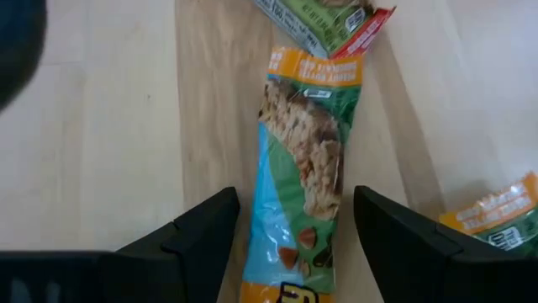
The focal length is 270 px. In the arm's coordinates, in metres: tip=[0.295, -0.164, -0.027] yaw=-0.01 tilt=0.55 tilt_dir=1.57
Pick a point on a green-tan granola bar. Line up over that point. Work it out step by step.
Green-tan granola bar: pixel (305, 189)
Spot straight below the gripper: (296, 201)
Offset right in the image ≈ 0.001 m
Offset up in the image ≈ 0.003 m
Image right, in the arm's axes = (cos(yaw), sin(yaw)) = (cos(-0.01), sin(-0.01)) = (1.000, -0.010)
Image up, in the arm's axes = (-sin(yaw), cos(yaw)) = (0.010, 1.000)
Move = offset right × image right + offset up × image up = 0.001 × (1.000, -0.010) + 0.003 × (0.010, 1.000) = (0.001, 0.003) m
Goal = tip + move = (0.295, -0.164) + (0.001, 0.003) = (0.296, -0.161) m
Distance to move = √(0.001² + 0.003²) = 0.003 m
Lined up already (within 0.02 m)? 0.003 < 0.02, so yes
